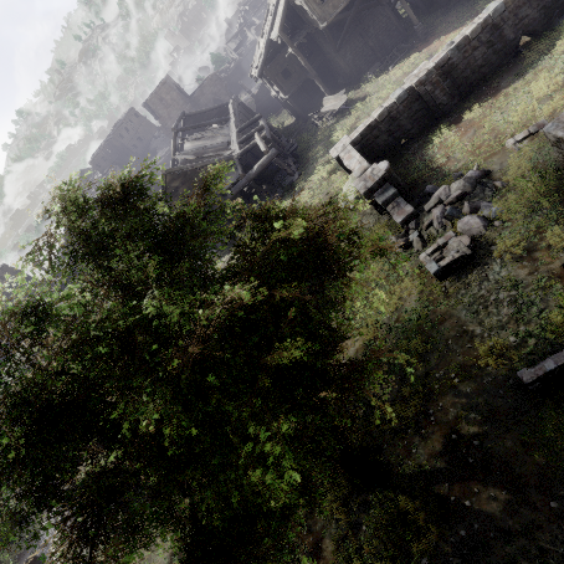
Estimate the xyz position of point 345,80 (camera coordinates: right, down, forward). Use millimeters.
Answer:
(5514, -17905, 34783)

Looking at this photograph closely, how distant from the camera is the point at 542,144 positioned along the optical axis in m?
14.3

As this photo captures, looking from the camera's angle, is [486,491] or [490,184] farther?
[490,184]

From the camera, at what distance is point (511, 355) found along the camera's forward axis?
10151mm

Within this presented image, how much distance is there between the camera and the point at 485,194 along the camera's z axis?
14.6 m

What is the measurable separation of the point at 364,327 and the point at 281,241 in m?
8.10

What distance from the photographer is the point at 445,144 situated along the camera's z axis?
1859 centimetres

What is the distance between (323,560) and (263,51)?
3499 cm

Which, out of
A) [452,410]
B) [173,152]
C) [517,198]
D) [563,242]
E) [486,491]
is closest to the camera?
[486,491]

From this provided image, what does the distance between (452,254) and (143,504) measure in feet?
36.9

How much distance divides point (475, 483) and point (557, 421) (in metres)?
2.11

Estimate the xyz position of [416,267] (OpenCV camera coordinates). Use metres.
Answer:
(4.71, -0.56, 14.54)

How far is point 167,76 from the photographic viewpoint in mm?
57281

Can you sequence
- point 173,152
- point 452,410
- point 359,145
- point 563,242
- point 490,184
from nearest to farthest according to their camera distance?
point 452,410
point 563,242
point 490,184
point 359,145
point 173,152

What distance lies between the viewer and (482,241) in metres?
13.4

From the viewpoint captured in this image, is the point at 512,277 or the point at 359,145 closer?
the point at 512,277

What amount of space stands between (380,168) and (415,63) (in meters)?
15.3

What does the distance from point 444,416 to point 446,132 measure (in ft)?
45.9

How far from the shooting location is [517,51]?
19.1 meters

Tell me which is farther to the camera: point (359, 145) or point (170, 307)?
point (359, 145)

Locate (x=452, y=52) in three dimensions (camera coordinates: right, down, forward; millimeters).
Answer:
(7973, -10873, 18949)

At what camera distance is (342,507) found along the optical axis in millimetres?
10799

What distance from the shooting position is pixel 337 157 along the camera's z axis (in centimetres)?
2076
